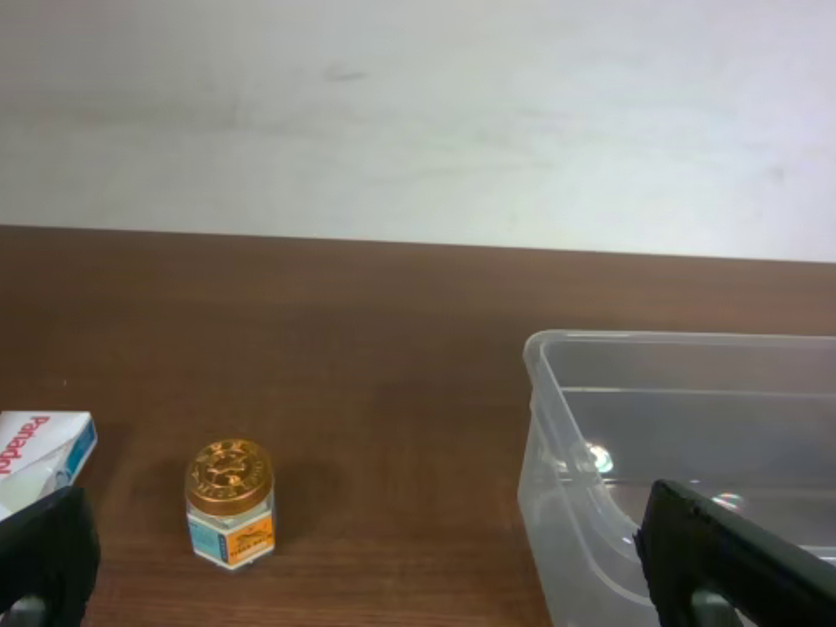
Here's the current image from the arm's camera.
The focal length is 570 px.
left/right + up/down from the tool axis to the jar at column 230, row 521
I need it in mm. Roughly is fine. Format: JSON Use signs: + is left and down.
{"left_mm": 65, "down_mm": 123}

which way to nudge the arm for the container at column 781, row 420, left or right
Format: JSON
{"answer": "right"}

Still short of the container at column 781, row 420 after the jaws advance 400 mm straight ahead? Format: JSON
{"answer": false}

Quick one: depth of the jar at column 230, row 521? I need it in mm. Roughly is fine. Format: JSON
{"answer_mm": 253}

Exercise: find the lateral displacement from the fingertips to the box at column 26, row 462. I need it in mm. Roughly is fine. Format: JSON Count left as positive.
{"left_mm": 176}

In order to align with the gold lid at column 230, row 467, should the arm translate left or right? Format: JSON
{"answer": "left"}

